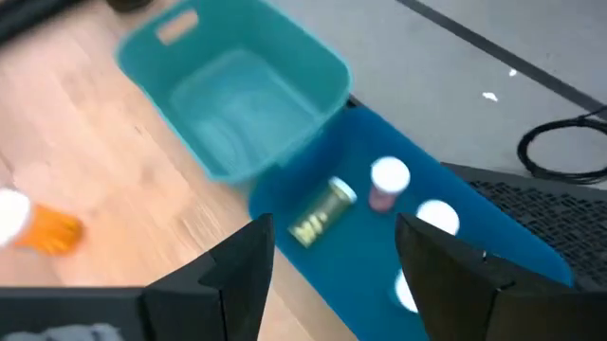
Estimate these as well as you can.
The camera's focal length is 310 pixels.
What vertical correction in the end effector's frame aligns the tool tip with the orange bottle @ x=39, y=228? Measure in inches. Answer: 2.9 inches down
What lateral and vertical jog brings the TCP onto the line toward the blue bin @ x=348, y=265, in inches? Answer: 1.0 inches right, then 4.3 inches down
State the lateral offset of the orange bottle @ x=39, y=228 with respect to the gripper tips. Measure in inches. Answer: 9.0 inches left
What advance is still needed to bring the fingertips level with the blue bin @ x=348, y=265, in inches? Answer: 4.7 inches
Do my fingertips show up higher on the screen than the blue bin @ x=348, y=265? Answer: yes
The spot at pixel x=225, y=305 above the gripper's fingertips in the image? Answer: no
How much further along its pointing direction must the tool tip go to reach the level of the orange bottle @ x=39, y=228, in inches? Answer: 4.7 inches
